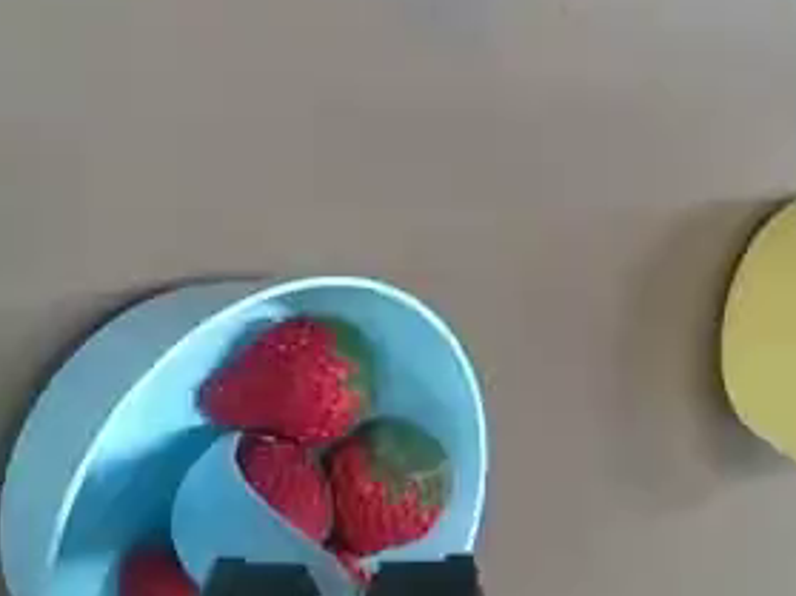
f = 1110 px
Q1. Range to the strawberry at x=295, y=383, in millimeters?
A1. 252 millimeters

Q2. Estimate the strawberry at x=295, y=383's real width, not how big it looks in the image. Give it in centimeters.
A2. 3.4 centimeters

